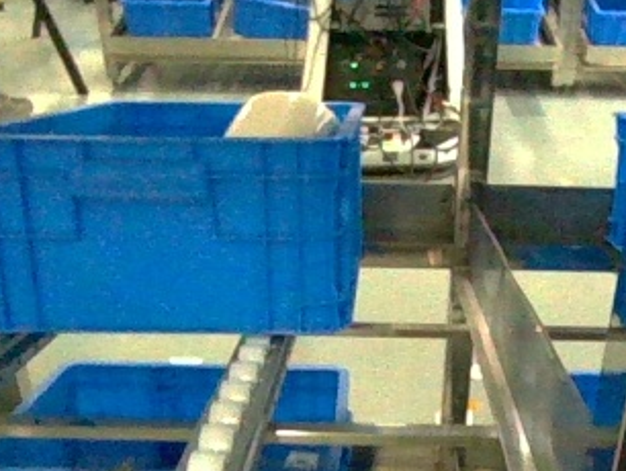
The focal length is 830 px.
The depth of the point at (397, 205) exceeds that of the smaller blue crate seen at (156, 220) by 41.4 centimetres.
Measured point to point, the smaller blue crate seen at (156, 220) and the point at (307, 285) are 12.9 centimetres apart.
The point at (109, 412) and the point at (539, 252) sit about 65.1 centimetres from each other.
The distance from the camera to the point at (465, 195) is 105.2 centimetres.
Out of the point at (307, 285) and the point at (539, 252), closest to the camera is the point at (307, 285).
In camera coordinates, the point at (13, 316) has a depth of 70.0 centimetres.
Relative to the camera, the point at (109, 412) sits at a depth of 121.9 centimetres.
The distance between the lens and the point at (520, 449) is 58.5 centimetres.
